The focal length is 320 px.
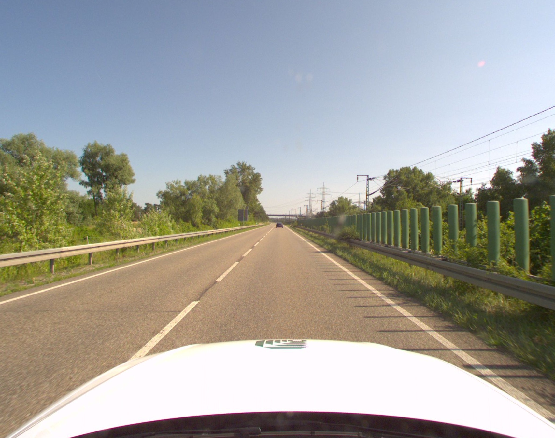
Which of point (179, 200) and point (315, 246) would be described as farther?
point (179, 200)

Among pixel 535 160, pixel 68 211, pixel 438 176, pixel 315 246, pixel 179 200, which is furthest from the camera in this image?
pixel 535 160

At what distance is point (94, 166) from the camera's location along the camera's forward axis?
71.5 metres

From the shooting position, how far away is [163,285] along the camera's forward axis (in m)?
7.66

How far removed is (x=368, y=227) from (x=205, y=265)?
23.5 feet

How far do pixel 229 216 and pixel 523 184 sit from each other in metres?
65.1

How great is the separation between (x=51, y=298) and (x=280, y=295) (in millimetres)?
4662

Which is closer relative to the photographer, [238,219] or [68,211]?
[68,211]

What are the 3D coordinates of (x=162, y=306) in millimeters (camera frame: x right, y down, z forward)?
(-2087, 1566, 5694)

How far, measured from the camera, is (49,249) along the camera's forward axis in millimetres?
9779

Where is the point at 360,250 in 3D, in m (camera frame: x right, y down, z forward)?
(3.58, 1.36, 13.78)

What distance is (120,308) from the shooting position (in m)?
5.56

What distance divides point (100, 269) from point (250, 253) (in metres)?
6.48

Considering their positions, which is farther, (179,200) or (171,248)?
(179,200)

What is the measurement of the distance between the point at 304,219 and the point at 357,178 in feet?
35.0

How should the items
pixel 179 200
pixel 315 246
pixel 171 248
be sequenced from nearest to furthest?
pixel 171 248 → pixel 315 246 → pixel 179 200

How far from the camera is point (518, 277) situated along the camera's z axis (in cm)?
477

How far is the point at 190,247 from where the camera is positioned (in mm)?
19120

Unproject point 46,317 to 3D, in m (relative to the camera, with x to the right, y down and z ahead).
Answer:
(-3.71, 1.57, 5.05)

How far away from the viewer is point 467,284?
250 inches

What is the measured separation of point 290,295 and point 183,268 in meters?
5.10

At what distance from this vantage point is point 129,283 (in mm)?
7821

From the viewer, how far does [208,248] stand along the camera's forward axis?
18.5 m
